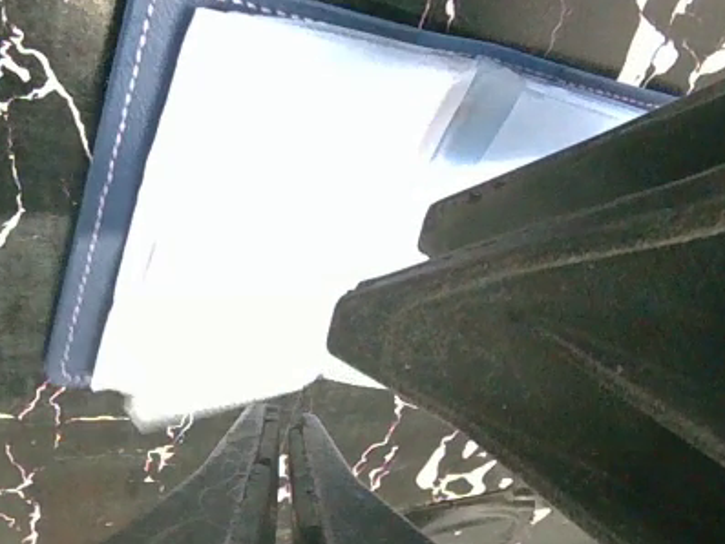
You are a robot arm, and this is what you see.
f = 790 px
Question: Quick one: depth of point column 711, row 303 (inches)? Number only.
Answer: 4.3

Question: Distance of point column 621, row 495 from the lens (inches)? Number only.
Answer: 4.9

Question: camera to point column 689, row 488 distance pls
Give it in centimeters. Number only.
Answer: 12.0

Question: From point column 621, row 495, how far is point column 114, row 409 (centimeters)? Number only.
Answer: 13.7

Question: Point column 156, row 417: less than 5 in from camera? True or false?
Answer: False

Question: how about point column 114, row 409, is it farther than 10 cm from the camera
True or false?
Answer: True

